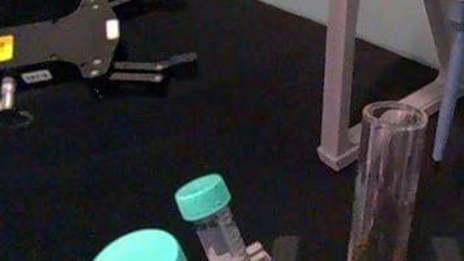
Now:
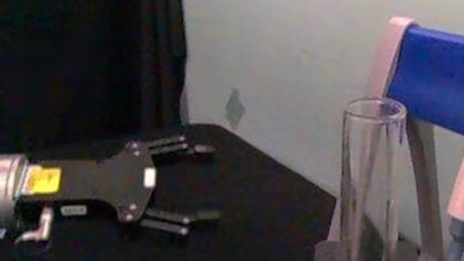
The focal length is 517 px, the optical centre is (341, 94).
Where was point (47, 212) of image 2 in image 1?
[7, 81]
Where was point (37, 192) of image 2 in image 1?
out of view
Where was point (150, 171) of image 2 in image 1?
[113, 23]
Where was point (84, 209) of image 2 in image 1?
[47, 74]
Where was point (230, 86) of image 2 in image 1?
out of view
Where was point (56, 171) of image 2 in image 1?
[9, 38]
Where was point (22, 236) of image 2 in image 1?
out of view
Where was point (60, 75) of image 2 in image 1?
out of view
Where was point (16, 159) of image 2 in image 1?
out of view
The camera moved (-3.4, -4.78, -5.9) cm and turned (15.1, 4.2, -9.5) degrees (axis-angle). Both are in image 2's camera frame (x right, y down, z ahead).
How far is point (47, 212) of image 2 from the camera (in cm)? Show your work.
Match in image 1: (7, 81)
Lens distortion: small
Corrected for the turn = (7, 81) rotated by (-15.1, -4.2, 9.5) degrees = (-59, 159)
Shift in x = -59 - 47 = -106 px
Pixels from centre = -59 - 341 = -400 px
Depth = (focal length * move right - pixels from centre * move ahead) / shift = (517 * (-3.4) - (-400) * (-5.9)) / (-106) = (-1757.8 - 2360) / (-106) = -4117.8 / (-106) = 38.8 cm
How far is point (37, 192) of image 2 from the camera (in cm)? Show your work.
Match in image 1: out of view, so can't triangulate
Depth by eye ≈ 38.8 cm
